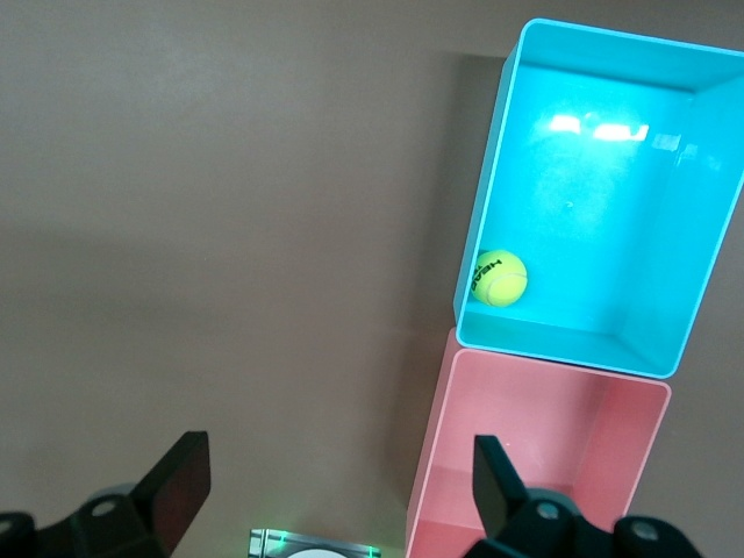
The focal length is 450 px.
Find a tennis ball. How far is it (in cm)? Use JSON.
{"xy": [500, 278], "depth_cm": 50.0}
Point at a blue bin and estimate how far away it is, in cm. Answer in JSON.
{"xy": [613, 173], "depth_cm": 52.6}
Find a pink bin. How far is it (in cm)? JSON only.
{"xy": [574, 427], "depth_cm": 60.1}
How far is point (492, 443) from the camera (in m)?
0.139
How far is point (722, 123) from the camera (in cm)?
46.0
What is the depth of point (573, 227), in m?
0.543
